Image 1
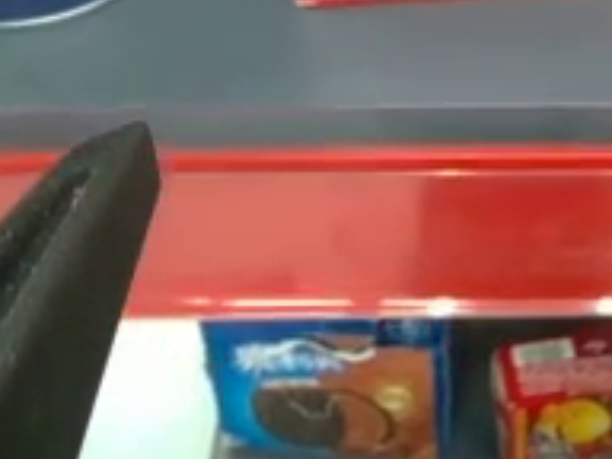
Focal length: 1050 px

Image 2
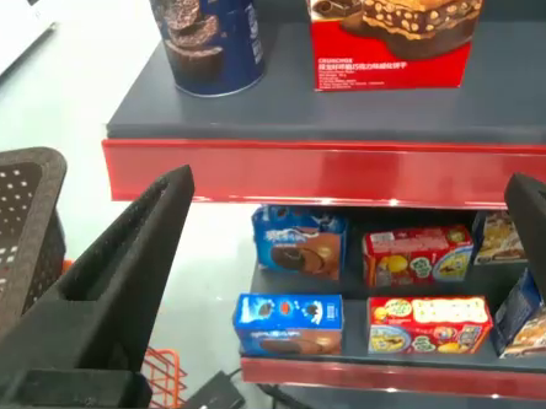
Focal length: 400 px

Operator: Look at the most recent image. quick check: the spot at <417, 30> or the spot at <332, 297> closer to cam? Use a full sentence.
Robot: Comparing the spot at <417, 30> and the spot at <332, 297>, the smaller distance from the camera belongs to the spot at <417, 30>.
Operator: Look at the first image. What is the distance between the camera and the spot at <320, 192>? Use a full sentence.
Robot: Looking through the camera, the spot at <320, 192> is about 22.0 cm away.
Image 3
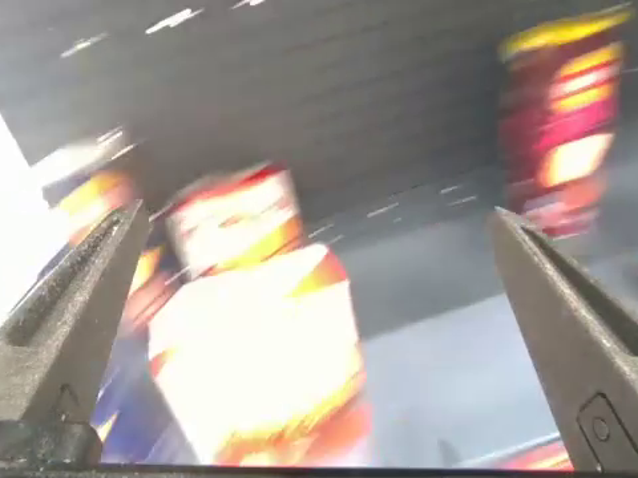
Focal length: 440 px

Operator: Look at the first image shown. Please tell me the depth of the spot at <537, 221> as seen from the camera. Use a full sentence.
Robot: The z-distance from the camera to the spot at <537, 221> is 21.5 cm.
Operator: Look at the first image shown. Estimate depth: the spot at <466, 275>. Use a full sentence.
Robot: Along the camera's viewing axis, the spot at <466, 275> is 22.3 cm out.
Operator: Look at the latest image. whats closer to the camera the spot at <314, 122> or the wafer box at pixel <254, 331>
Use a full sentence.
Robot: Of the spot at <314, 122> and the wafer box at pixel <254, 331>, the camera is closer to the wafer box at pixel <254, 331>.
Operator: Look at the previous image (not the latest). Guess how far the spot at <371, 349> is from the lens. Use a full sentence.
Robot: Relative to the camera, the spot at <371, 349> sits at a depth of 47.7 cm.
